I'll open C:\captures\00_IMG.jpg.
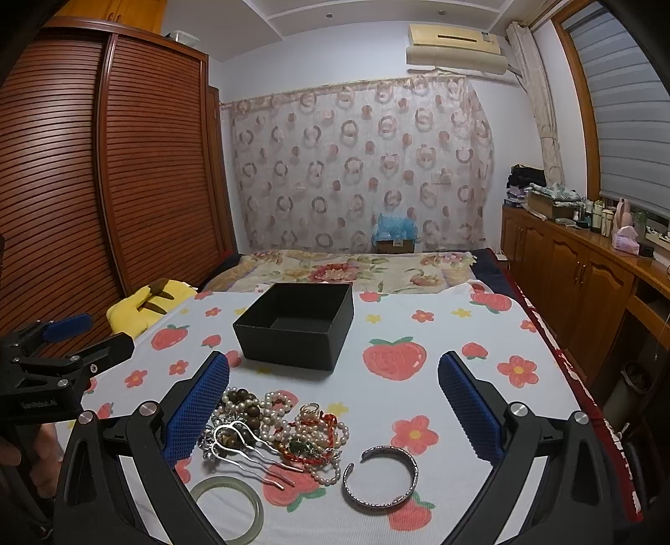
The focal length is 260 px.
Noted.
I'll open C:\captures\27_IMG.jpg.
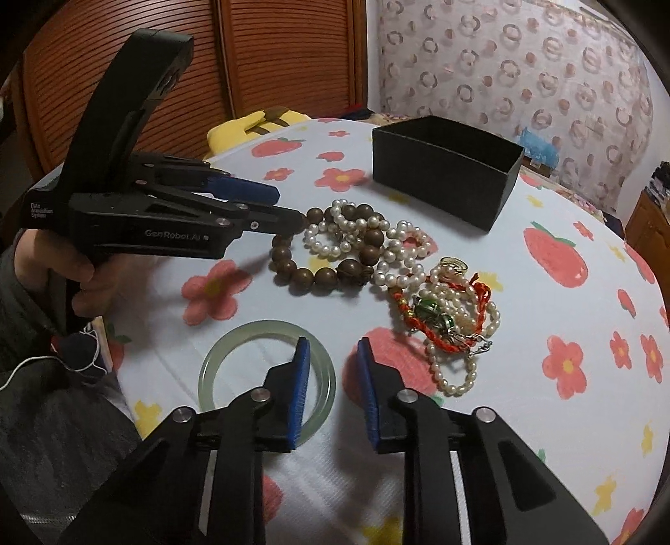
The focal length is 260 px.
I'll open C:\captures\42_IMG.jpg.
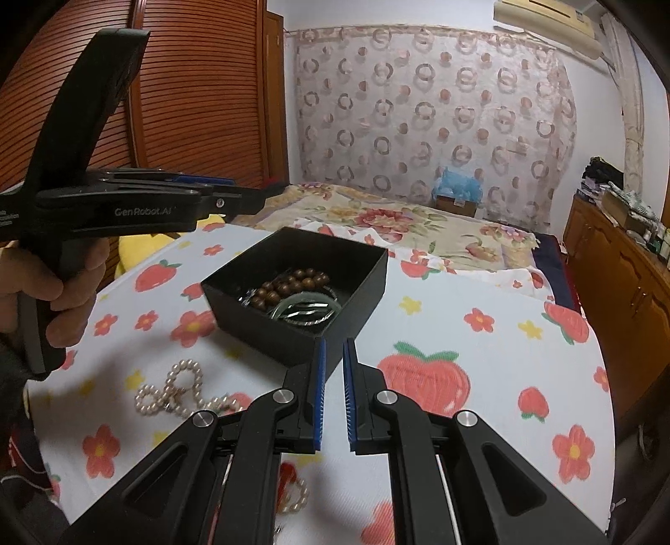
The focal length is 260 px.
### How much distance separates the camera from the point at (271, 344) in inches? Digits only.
7.7

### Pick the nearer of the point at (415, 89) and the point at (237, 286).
point at (237, 286)

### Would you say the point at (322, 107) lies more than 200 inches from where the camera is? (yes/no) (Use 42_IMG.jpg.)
No.

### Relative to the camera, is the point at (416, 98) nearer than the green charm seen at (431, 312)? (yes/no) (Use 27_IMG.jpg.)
No.

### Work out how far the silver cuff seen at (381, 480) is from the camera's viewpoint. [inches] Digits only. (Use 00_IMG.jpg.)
6.4

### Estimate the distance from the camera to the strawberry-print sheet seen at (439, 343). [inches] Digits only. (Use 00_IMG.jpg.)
12.4

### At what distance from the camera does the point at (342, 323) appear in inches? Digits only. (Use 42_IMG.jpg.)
7.2

